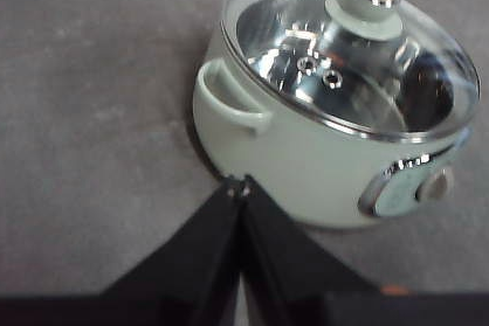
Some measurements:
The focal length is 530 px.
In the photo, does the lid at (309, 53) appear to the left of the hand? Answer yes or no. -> No.
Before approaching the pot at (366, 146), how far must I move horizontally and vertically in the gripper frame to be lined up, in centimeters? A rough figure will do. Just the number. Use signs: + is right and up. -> 9, -11
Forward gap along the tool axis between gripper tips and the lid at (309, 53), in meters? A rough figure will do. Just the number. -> 0.42
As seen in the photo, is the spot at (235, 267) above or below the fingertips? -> Below.
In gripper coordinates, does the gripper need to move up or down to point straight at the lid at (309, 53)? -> down
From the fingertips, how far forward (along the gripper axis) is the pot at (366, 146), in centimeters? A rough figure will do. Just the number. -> 23
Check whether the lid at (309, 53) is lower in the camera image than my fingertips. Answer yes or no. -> No.
